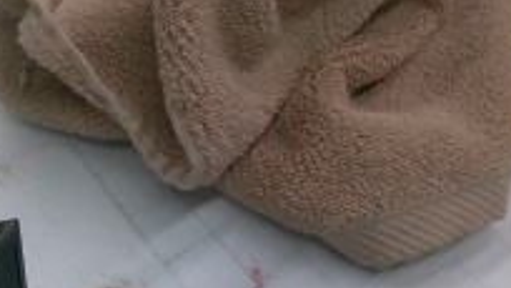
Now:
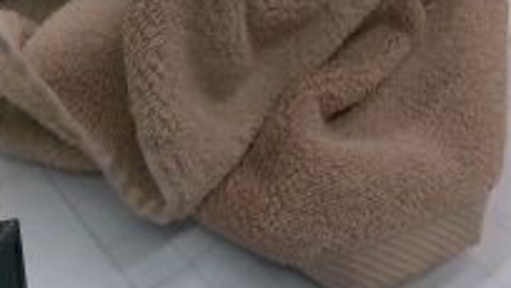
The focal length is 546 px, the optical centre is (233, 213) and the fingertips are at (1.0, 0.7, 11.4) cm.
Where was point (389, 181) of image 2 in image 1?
[415, 152]
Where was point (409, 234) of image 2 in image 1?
[434, 205]
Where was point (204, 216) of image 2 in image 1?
[228, 185]
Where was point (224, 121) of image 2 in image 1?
[250, 90]
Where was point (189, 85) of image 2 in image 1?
[217, 51]
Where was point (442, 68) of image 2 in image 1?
[469, 45]
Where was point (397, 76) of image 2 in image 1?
[422, 53]
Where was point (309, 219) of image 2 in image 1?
[334, 187]
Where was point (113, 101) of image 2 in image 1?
[141, 68]
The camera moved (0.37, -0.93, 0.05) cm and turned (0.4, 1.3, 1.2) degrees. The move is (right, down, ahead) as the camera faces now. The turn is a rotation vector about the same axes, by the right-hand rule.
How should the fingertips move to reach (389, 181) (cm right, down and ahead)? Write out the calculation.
Match in image 1: (415, 152)
Lens distortion: small
With the camera's turn undone = (415, 152) rotated by (-0.4, -1.3, -1.2) degrees = (400, 153)
Disparity in y = 153 − 181 = -28 px
Pixels from centre = 153 − 213 = -60 px
Depth = (focal length × move down − pixels from centre × move ahead) ÷ disparity = (546 × (-0.93) − (-60) × 0.05) ÷ (-28) = (-507.78 − (-3)) ÷ (-28) = -504.78 ÷ (-28) = 18.0 cm
Right of the camera = (x − centre x) × depth ÷ focal length = (389 − 233) × 18.0 ÷ 546 = 5.1 cm
Down from the camera = (y − centre y) × depth ÷ focal length = (181 − 213) × 18.0 ÷ 546 = -1.1 cm
From the fingertips = (right, down, depth) − fingertips = (5.1, -1.1, 18.0) − (1.0, 0.7, 11.4) = (4.1, -1.8, 6.6) cm
Would the fingertips close on that exact spot? no
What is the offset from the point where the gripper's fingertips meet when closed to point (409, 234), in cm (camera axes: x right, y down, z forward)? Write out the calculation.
Match in image 1: (434, 205)
Lens distortion: small
With the camera's turn undone = (434, 205) rotated by (-0.4, -1.3, -1.2) degrees = (420, 205)
Disparity in y = 205 − 234 = -29 px
Pixels from centre = 205 − 213 = -8 px
Depth = (focal length × move down − pixels from centre × move ahead) ÷ disparity = (546 × (-0.93) − (-8) × 0.05) ÷ (-29) = (-507.78 − (-0.4)) ÷ (-29) = -507.38 ÷ (-29) = 17.5 cm
Right of the camera = (x − centre x) × depth ÷ focal length = (409 − 233) × 17.5 ÷ 546 = 5.6 cm
Down from the camera = (y − centre y) × depth ÷ focal length = (234 − 213) × 17.5 ÷ 546 = 0.7 cm
From the fingertips = (right, down, depth) − fingertips = (5.6, 0.7, 17.5) − (1.0, 0.7, 11.4) = (4.6, 0.0, 6.1) cm
Would the fingertips close on that exact spot? no
